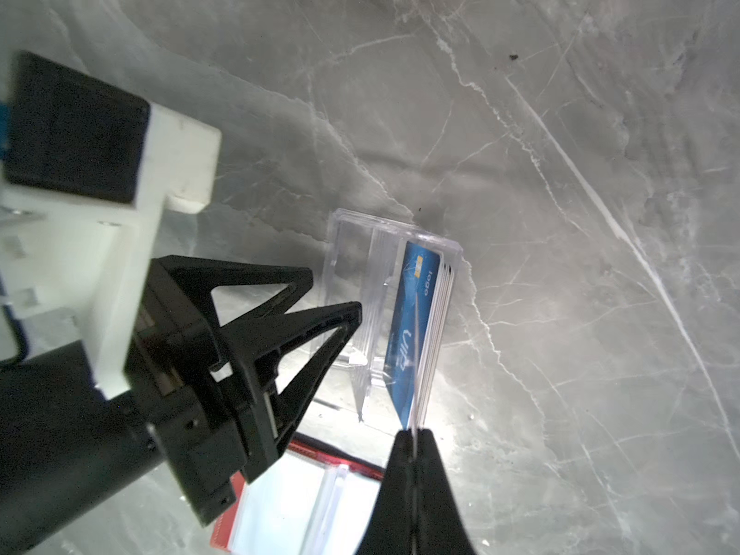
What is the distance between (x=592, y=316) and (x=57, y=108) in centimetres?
25.6

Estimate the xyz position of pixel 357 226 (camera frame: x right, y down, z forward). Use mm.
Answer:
(-7, -33, 214)

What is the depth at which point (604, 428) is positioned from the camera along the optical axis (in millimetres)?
204

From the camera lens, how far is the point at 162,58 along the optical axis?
223 mm

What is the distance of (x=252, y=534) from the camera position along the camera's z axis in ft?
0.858

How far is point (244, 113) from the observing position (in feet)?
0.715

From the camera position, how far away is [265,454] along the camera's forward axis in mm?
134

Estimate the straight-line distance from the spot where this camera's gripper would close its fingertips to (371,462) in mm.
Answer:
168

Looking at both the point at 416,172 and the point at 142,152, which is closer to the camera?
the point at 142,152

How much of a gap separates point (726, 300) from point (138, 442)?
1.053 ft

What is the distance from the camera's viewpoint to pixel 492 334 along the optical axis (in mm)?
209

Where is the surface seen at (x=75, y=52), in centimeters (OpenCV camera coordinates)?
(-19.4, -14.1, 23.4)

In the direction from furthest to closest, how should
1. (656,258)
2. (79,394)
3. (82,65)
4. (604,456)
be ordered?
(82,65)
(604,456)
(656,258)
(79,394)

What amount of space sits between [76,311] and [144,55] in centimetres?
20.1

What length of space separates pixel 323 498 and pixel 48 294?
22.2 cm

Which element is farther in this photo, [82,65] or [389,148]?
[82,65]

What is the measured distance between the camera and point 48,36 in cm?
23.6

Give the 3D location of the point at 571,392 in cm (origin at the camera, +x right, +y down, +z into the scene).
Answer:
(14.2, 7.6, 20.5)

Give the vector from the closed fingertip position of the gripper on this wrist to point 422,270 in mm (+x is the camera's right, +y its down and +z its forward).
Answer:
(19, -52, 77)

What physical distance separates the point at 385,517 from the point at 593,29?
0.251 metres

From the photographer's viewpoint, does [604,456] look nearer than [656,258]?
No

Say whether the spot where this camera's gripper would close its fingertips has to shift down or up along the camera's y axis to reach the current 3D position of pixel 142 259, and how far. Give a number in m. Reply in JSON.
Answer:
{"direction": "up", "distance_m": 0.053}

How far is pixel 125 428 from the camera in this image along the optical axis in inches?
4.82

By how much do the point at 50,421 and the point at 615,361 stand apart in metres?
0.282

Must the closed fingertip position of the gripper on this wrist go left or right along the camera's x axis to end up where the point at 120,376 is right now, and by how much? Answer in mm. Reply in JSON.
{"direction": "left", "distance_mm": 90}

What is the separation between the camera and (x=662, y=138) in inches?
6.70

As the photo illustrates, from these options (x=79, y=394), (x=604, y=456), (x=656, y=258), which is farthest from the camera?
(x=604, y=456)
